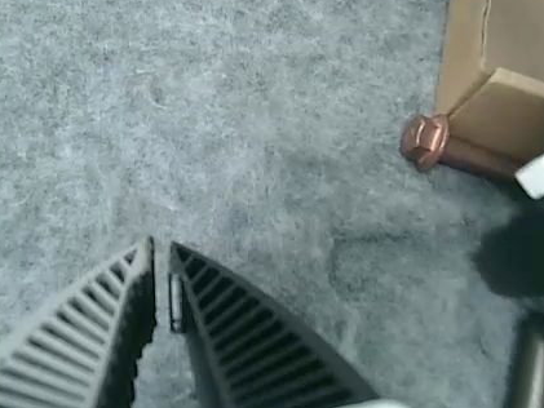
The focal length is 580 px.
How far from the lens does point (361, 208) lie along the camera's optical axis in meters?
0.198

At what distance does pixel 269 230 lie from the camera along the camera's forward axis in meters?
0.188

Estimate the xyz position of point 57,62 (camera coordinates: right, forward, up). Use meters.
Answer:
(-0.073, 0.191, 0.048)

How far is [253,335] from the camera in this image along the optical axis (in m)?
0.101

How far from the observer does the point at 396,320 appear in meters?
0.186

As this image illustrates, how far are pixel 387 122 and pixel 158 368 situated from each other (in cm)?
11.7

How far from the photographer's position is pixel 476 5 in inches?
8.35

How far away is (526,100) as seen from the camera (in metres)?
0.185

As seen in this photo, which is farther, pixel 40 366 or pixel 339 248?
pixel 339 248

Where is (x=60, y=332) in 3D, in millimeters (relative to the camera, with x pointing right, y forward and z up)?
(-36, 97, -22)

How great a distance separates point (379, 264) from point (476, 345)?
0.037 m

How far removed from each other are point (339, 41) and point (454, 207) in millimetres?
75

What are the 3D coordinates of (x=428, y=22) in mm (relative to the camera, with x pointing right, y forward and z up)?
(62, 237, 73)

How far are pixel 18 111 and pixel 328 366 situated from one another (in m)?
0.138

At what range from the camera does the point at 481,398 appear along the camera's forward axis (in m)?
0.182

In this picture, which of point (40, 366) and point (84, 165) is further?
point (84, 165)

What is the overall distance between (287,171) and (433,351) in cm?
7.2

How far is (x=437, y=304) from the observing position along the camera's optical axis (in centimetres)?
19.1

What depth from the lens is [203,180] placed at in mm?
189

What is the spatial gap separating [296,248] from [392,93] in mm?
73

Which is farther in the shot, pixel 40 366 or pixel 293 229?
pixel 293 229
